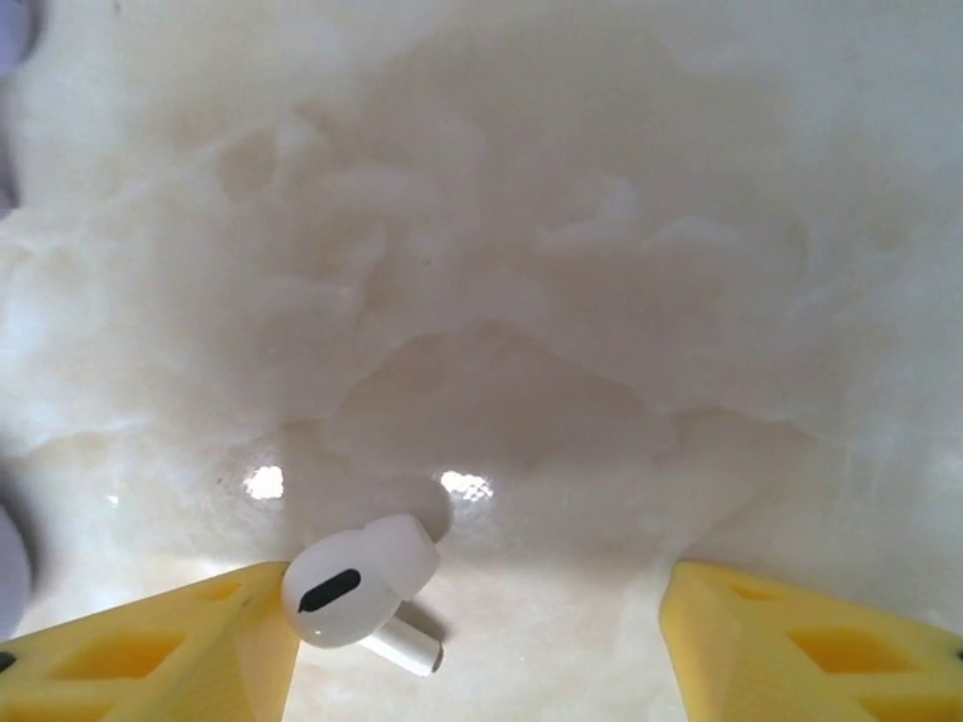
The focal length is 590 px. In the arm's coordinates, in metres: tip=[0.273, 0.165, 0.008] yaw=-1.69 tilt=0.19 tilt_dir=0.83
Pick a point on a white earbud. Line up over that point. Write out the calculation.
White earbud: pixel (346, 585)
Spot straight below the gripper: (487, 583)
Error right in the image ≈ -0.019 m
Error up in the image ≈ 0.006 m
Image right, in the arm's axes = (cos(yaw), sin(yaw)) = (cos(-1.69), sin(-1.69)) = (-0.119, -0.993)
Image up, in the arm's axes = (-sin(yaw), cos(yaw)) = (0.993, -0.119)
Move = error right * image right + error up * image up = -0.019 * (-0.119, -0.993) + 0.006 * (0.993, -0.119) = (0.008, 0.018) m
Goal = tip + move = (0.273, 0.165) + (0.008, 0.018) = (0.281, 0.183) m
Distance to move = sqrt(0.008^2 + 0.018^2) = 0.01970 m
Already lined up (within 0.02 m)? 0.01970 < 0.02, so yes
